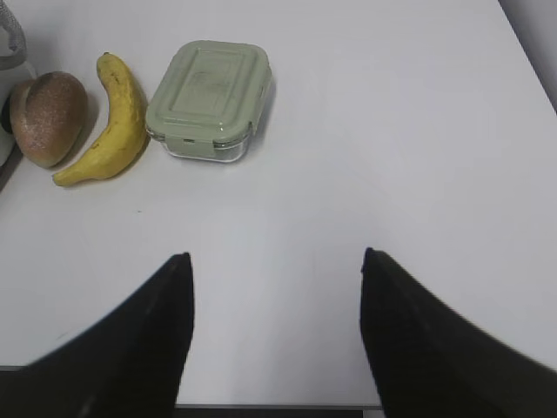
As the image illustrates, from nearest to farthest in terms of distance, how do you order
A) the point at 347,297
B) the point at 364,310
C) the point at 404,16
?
the point at 364,310 → the point at 347,297 → the point at 404,16

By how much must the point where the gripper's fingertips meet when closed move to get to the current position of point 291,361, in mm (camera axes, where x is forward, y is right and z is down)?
(197, 10, 100)

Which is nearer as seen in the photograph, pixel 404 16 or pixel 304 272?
pixel 304 272

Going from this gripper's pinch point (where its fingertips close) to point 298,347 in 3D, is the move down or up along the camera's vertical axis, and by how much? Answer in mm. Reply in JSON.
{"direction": "down", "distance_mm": 91}

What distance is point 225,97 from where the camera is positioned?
1.333 ft

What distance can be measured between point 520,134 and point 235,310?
336 mm

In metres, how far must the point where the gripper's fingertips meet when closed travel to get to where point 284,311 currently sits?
0.230

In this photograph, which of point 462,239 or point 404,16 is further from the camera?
point 404,16

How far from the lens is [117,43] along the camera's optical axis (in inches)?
21.51

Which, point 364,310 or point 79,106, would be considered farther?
point 79,106

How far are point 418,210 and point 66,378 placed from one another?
364 mm

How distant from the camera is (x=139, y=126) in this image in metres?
0.427

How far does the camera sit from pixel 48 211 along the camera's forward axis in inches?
15.89

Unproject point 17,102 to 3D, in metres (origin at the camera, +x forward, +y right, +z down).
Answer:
(0.406, -0.248, -0.086)

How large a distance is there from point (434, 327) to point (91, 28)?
1.995 ft

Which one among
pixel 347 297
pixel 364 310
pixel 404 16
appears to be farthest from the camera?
pixel 404 16

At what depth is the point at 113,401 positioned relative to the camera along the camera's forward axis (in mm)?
65

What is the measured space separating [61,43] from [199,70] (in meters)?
0.241

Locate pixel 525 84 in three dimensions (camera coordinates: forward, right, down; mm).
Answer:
(485, 275, -123)

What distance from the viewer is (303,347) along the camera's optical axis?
32.4 cm

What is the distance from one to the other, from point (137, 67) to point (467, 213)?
15.84 inches

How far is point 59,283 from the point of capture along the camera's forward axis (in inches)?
14.17

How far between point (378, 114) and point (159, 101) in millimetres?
229

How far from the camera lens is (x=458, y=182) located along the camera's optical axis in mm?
409

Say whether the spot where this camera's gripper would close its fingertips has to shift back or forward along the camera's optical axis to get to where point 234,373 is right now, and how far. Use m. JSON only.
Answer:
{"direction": "forward", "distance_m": 0.194}

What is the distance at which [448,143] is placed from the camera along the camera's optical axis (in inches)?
17.24

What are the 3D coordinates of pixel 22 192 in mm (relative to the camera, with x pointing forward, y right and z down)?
(418, -250, 0)
